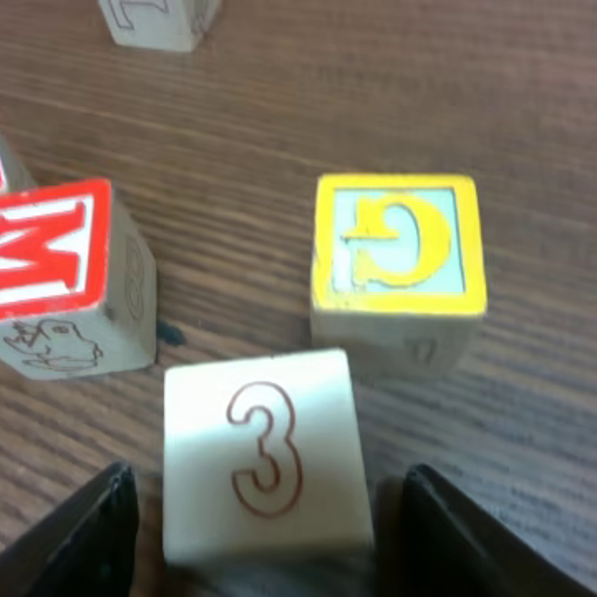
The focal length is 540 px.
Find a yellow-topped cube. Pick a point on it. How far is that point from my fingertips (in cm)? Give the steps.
Where the fingertips would meet: at (264, 493), depth ≈ 9.5 cm
Yellow-topped cube: at (397, 272), depth ≈ 9.3 cm
Forward = object depth - fingertip depth = 9.3 - 9.5 = -0.2 cm
Right of the fingertips ≈ 2.3 cm
Down from the fingertips ≈ -3.9 cm
Distance = √(forward² + right² + down²) = √((-0.2)² + 2.3² + (-3.9)²) = 4.5 cm
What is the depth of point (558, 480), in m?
0.10
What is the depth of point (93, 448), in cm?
11.5
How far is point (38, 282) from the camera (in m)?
0.10
